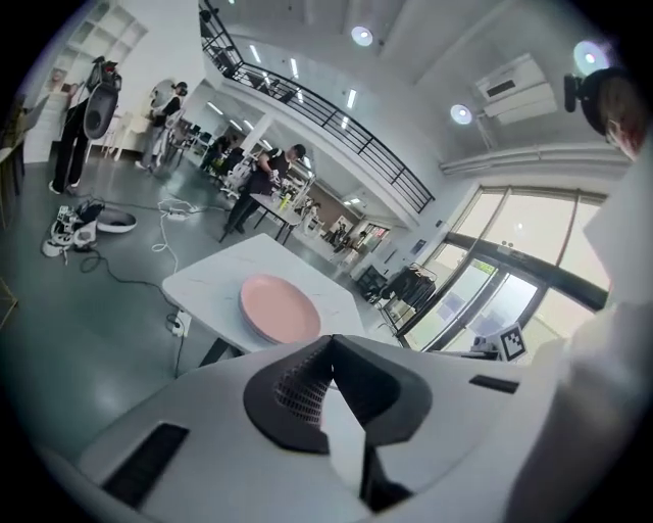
(1) Less than 1 foot between the lens and the plates at pixel [278, 311]? Write 1 for yes and 0 for no.
Solution: 0
(2) What's the depth of the spot at pixel [464, 284] in this frame (feet)? Tell me briefly.
Solution: 7.9 feet from the camera.
(3) If I'm looking through this camera, how far away is the spot at pixel [398, 276] (feet)? Tell me briefly.
Solution: The spot at pixel [398, 276] sits about 11.2 feet away.
(4) i need the depth for the spot at pixel [420, 150]
I need it in feet. Tell me briefly.
Solution: Its depth is about 12.8 feet.
(5) Find the depth of the spot at pixel [283, 296]. I need it in feet. Tell me briefly.
Solution: That's 1.7 feet.
